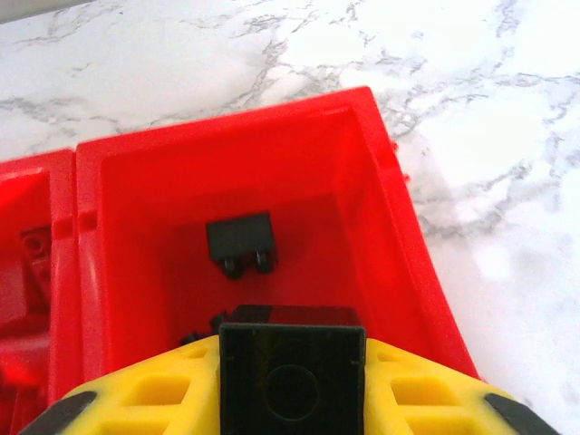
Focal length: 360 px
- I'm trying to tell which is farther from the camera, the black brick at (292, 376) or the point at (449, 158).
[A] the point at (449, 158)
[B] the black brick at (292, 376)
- [A]
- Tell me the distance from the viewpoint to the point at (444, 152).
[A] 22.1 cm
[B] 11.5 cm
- [A]
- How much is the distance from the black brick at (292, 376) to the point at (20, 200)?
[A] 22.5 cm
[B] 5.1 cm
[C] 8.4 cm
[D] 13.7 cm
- [D]
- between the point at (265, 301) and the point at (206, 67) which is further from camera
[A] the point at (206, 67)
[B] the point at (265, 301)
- [A]
